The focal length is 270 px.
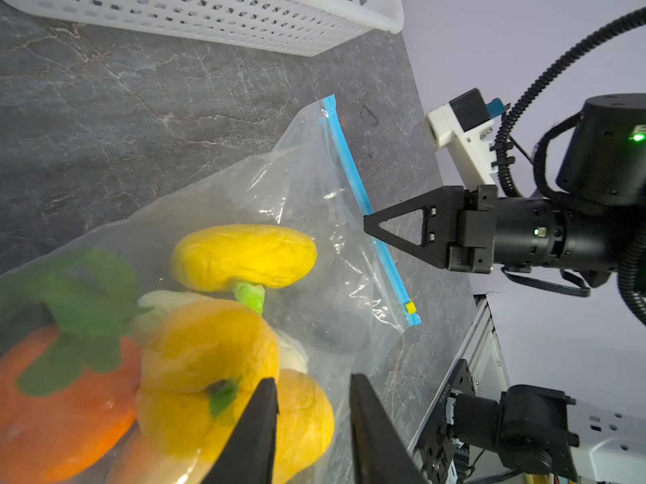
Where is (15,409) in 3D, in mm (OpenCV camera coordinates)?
(-114, 58, 96)

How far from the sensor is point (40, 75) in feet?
0.50

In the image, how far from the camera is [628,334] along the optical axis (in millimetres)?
554

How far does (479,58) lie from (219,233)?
2.064ft

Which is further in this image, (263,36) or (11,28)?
(263,36)

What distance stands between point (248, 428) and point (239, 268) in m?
0.12

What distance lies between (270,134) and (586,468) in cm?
47.0

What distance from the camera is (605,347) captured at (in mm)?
581

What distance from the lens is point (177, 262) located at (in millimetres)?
167

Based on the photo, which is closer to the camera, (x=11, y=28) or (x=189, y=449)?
(x=189, y=449)

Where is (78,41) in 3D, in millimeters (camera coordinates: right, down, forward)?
(-159, -122, 167)

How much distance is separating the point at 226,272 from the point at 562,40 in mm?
659

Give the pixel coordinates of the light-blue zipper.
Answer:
(352, 176)

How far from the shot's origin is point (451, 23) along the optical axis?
561 millimetres

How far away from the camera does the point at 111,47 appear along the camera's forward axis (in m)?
0.18

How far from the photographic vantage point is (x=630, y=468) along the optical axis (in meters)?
0.29

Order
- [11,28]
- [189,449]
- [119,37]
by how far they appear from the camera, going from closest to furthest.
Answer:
[189,449], [11,28], [119,37]

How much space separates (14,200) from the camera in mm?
137
